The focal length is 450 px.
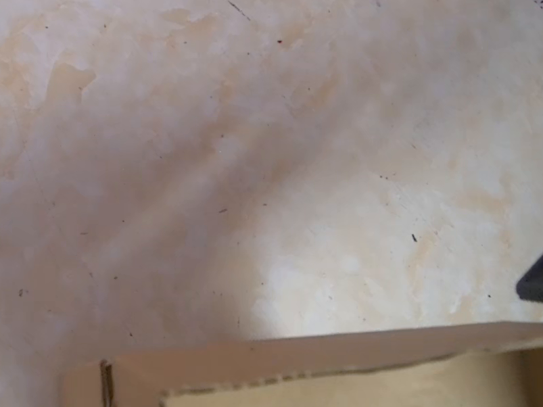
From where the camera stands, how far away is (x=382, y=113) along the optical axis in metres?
0.447

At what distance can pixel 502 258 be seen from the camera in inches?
17.63

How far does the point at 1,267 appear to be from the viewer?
23.9 centimetres

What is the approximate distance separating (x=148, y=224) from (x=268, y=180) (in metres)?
0.103

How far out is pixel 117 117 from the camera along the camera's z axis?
0.315 metres

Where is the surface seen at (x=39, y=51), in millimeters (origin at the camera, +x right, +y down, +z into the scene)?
(-165, -103, 303)

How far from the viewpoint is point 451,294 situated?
405 mm

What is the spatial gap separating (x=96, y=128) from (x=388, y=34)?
30.9 cm

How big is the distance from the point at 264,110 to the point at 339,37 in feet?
0.399

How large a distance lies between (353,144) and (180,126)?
0.151 m

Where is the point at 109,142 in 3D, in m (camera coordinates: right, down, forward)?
(-0.113, -0.041, 0.305)

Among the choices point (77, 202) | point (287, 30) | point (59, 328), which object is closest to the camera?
point (59, 328)

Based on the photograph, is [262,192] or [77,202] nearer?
[77,202]

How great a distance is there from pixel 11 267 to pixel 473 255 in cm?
36.4

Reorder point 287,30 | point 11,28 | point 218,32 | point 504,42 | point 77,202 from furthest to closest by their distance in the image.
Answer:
point 504,42
point 287,30
point 218,32
point 11,28
point 77,202

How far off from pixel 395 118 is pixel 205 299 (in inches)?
9.74

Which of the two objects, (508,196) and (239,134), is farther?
(508,196)

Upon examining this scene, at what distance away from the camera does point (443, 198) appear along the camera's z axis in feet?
1.449

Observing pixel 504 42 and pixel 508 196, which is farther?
pixel 504 42

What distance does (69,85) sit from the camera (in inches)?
12.04

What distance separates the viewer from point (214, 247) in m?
0.316

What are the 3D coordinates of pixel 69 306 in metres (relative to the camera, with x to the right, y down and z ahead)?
(-0.121, 0.058, 0.252)

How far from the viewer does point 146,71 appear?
0.342m
